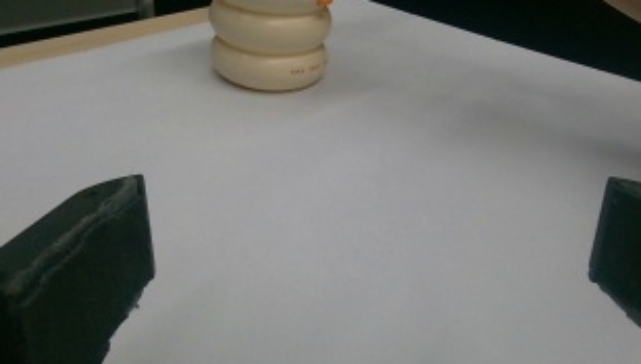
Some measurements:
[INFO] camera distance pixel <119, 157> minus pixel <377, 306>: 7.1 centimetres
[INFO] pixel <69, 294> observed depth: 6.4 centimetres
[INFO] est. distance pixel <261, 333> to pixel <377, 306>: 5.6 centimetres
[INFO] pixel <257, 244>/pixel <261, 333> farther from lens: pixel <257, 244>
[INFO] lens-to-pixel <313, 198> distance: 27.6 centimetres
[INFO] 3D dist pixel <69, 294> to pixel <313, 198>: 21.4 centimetres
[INFO] line length pixel <527, 234> to pixel <119, 157>: 25.7 centimetres
[INFO] pixel <527, 234> observed depth: 27.0 centimetres
